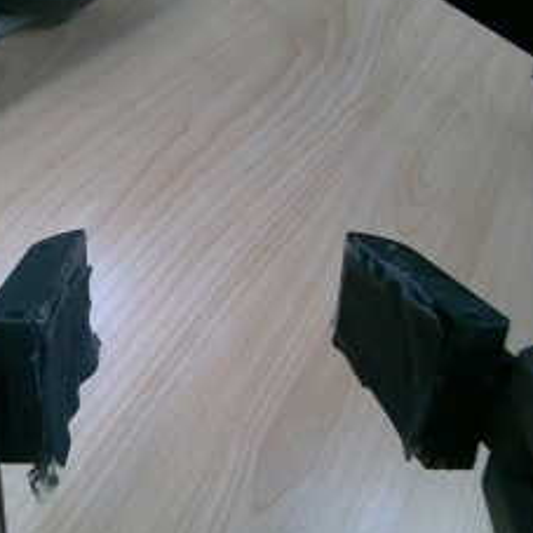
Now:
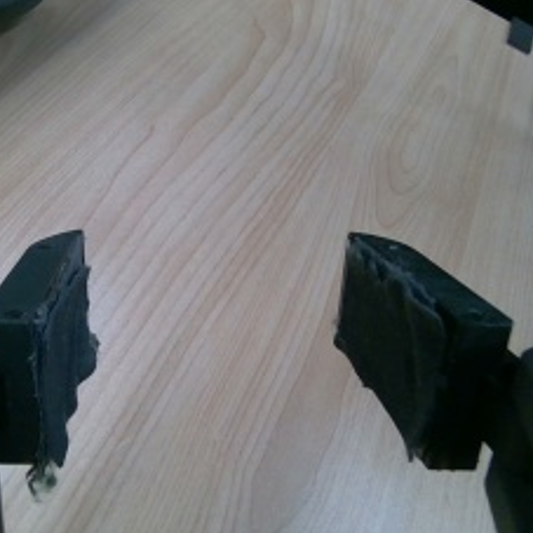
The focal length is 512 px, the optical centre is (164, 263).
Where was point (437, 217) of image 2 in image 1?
[453, 229]
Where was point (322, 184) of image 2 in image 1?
[345, 188]
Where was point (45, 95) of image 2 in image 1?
[93, 84]
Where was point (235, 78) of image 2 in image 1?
[269, 86]
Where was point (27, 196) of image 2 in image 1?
[69, 171]
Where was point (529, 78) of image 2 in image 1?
out of view
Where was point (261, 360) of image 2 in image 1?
[276, 339]
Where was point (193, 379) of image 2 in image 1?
[211, 349]
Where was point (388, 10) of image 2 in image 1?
[419, 38]
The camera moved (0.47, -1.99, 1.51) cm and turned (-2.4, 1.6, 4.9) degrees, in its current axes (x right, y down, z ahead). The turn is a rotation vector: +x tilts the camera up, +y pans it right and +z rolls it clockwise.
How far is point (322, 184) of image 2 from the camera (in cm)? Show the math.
Match in image 1: (345, 188)
Lens distortion: small
Without the rotation = (345, 188) rotated by (2.4, -1.6, -4.9) degrees = (322, 152)
Disparity in y = 152 - 184 = -32 px
Pixels from centre = 152 - 263 = -111 px
Depth = (focal length * move down - pixels from centre * move ahead) / disparity = (512 * (-1.99) - (-111) * 1.51) / (-32) = (-1018.88 - (-167.61)) / (-32) = -851.27 / (-32) = 26.6 cm
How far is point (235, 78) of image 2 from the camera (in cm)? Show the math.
Match in image 1: (269, 86)
Lens distortion: small
Without the rotation = (269, 86) rotated by (2.4, -1.6, -4.9) degrees = (239, 55)
Disparity in y = 55 - 78 = -23 px
Pixels from centre = 55 - 263 = -208 px
Depth = (focal length * move down - pixels from centre * move ahead) / disparity = (512 * (-1.99) - (-208) * 1.51) / (-23) = (-1018.88 - (-314.08)) / (-23) = -704.8 / (-23) = 30.6 cm
